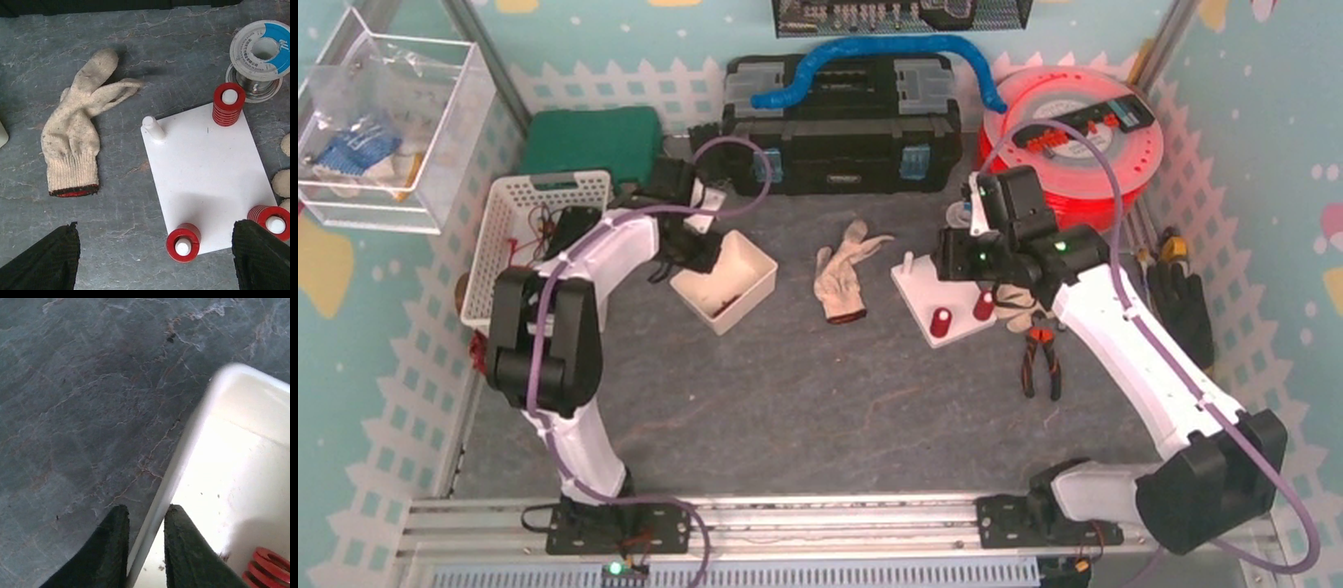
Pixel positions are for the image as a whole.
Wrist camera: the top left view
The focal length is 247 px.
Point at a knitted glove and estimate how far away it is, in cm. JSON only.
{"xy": [75, 137], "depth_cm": 30.8}
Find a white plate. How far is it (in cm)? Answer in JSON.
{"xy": [210, 171], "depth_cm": 27.5}
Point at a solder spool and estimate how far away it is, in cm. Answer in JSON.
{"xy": [263, 53], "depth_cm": 24.2}
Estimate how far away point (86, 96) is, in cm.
28.4
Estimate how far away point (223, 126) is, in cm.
27.8
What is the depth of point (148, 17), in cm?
34.3
